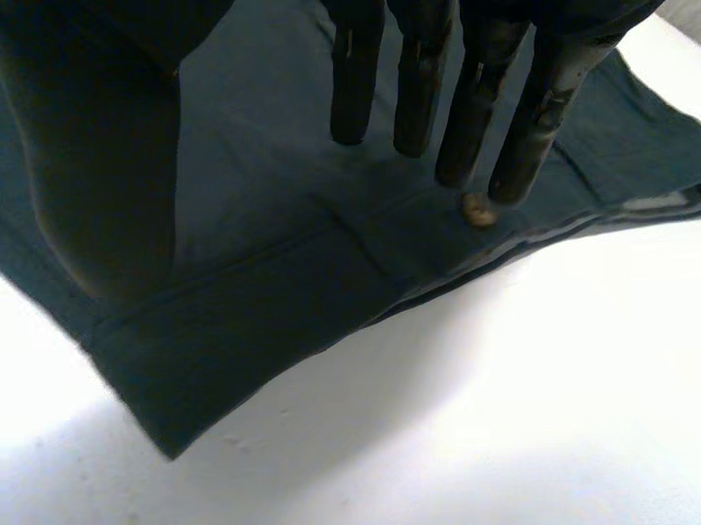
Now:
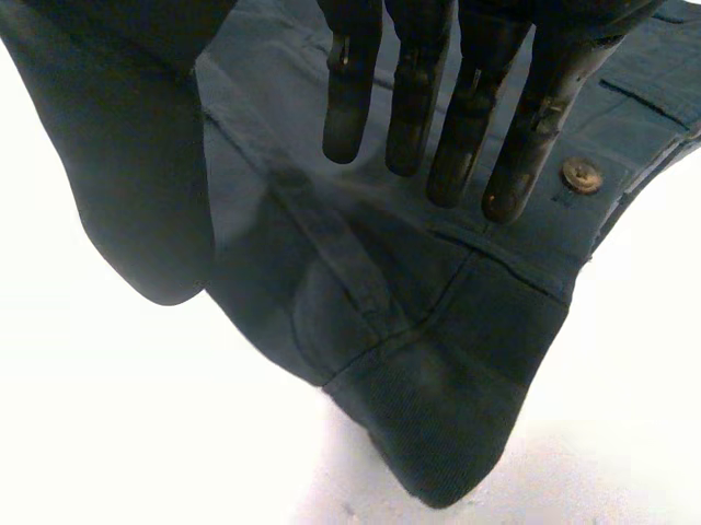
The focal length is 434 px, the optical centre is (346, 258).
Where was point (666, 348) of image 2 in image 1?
[490, 386]
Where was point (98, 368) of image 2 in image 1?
out of view
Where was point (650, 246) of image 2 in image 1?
[522, 297]
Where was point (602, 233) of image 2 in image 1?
[485, 271]
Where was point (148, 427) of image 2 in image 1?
out of view
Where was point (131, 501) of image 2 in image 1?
out of view
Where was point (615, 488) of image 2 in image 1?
[378, 484]
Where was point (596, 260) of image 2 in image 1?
[466, 291]
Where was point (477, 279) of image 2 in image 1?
[339, 264]
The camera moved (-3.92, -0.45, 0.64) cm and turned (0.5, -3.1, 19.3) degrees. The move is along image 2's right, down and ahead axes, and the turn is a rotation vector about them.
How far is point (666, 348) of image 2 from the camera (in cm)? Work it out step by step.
Same point in image 1: (490, 386)
Lens distortion: small
Without the rotation = (490, 386) rotated by (-0.5, 3.1, -19.3) degrees = (553, 333)
Parallax in x = 553 - 666 = -113 px
Pixels from centre = 553 - 346 = 207 px
Depth = (focal length * move right - pixels from centre * move ahead) / parallax = (434 * (-3.92) - 207 * 0.64) / (-113) = (-1701.28 - 132.48) / (-113) = -1833.76 / (-113) = 16.2 cm
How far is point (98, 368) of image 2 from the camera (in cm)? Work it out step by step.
Same point in image 1: out of view, so can't triangulate
Depth by eye: about 14.2 cm
